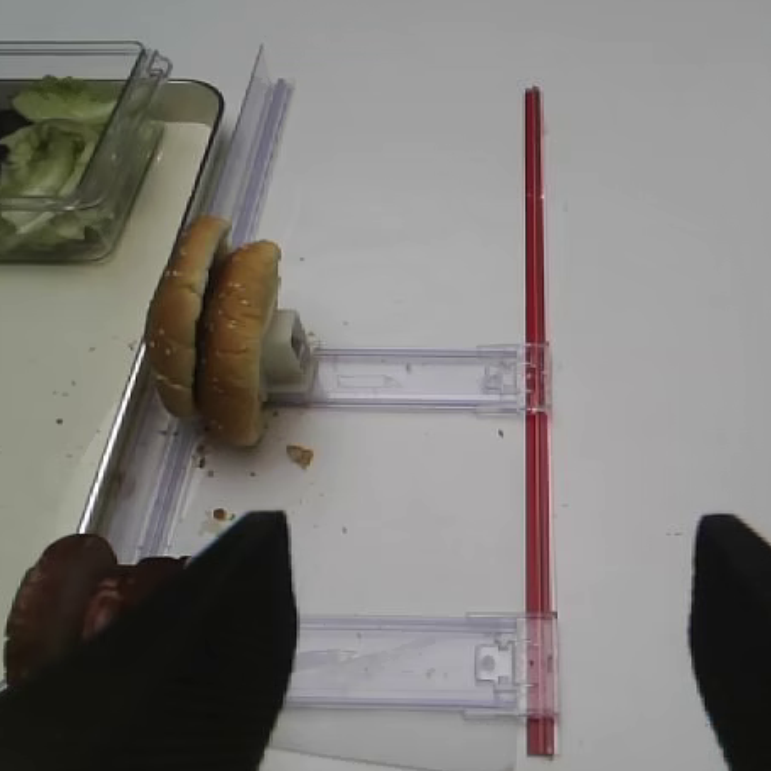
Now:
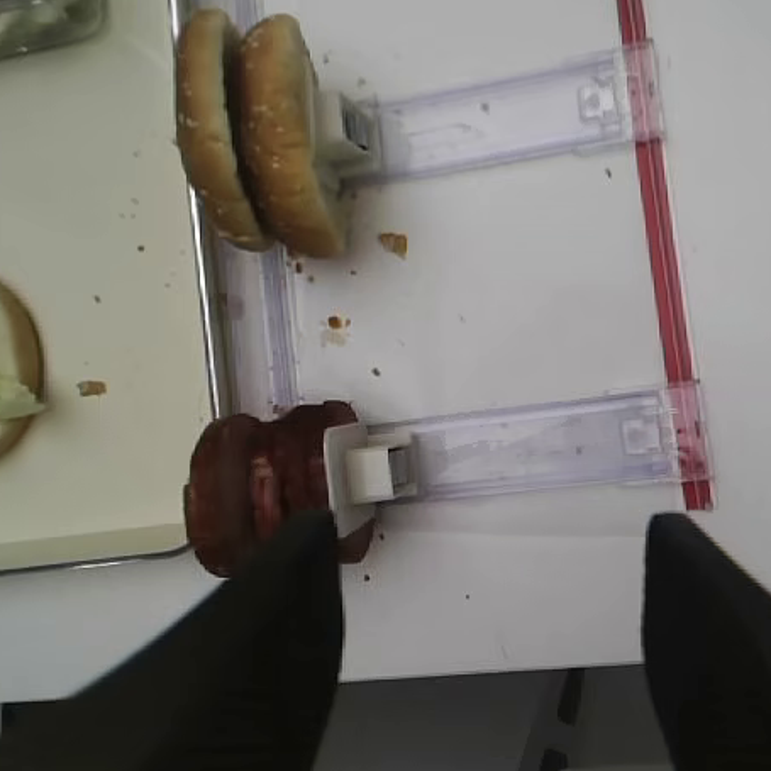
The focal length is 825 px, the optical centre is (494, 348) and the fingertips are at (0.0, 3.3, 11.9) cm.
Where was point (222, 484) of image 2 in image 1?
[66, 583]
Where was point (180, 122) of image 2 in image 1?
[165, 274]
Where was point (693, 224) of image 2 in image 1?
[566, 485]
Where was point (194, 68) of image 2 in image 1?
[194, 238]
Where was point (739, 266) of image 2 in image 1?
[602, 524]
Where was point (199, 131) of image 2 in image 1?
[179, 279]
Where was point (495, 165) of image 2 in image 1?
[406, 410]
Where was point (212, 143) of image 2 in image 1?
[187, 291]
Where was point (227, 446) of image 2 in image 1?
[84, 554]
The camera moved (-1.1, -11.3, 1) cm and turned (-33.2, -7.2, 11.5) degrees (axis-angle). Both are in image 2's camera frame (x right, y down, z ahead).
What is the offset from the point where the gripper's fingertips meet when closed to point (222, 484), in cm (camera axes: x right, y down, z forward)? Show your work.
Match in image 1: (66, 583)
Lens distortion: small
With the camera's turn undone = (66, 583) rotated by (33.2, 7.2, -11.5) degrees = (201, 161)
Shift in y = 161 − 484 = -323 px
Pixels from centre = 161 − 348 = -187 px
Depth = (focal length × move down − pixels from centre × move ahead) / shift = (825 × (-11.3) − (-187) × 1) / (-323) = (-9322.5 − (-187)) / (-323) = -9135.5 / (-323) = 28.3 cm
Right of the camera = (x − centre x) × depth / focal length = (222 − 494) × 28.3 / 825 = -9.3 cm
Down from the camera = (y − centre y) × depth / focal length = (484 − 348) × 28.3 / 825 = 4.7 cm
Offset = (right, down, depth) − fingertips = (-9.3, 4.7, 28.3) − (0.0, 3.3, 11.9) = (-9.3, 1.4, 16.4) cm
Would closing now pinch that exact spot? no
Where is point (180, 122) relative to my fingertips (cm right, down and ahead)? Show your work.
Match in image 1: (165, 274)
Lens distortion: small
With the camera's turn undone = (165, 274) rotated by (33.2, 7.2, -11.5) degrees = (158, -201)
Shift in y = -201 − 122 = -323 px
Pixels from centre = -201 − 348 = -549 px
Depth = (focal length × move down − pixels from centre × move ahead) / shift = (825 × (-11.3) − (-549) × 1) / (-323) = (-9322.5 − (-549)) / (-323) = -8773.5 / (-323) = 27.2 cm
Right of the camera = (x − centre x) × depth / focal length = (180 − 494) × 27.2 / 825 = -10.4 cm
Down from the camera = (y − centre y) × depth / focal length = (122 − 348) × 27.2 / 825 = -7.5 cm
Offset = (right, down, depth) − fingertips = (-10.4, -7.5, 27.2) − (0.0, 3.3, 11.9) = (-10.4, -10.8, 15.3) cm
Would closing now pinch that exact spot? no
